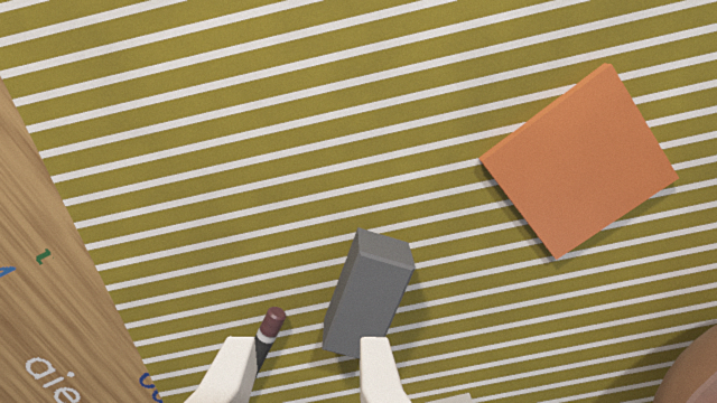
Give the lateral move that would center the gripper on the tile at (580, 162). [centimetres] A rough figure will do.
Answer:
11 centimetres right
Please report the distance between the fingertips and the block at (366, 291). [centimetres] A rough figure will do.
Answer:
7 centimetres
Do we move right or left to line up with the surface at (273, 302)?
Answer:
left
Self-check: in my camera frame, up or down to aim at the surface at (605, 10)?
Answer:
up
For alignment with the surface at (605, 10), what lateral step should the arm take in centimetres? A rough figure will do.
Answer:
11 centimetres right
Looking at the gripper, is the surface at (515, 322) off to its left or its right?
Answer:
right
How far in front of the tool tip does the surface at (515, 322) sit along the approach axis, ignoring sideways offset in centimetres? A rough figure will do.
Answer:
9 centimetres
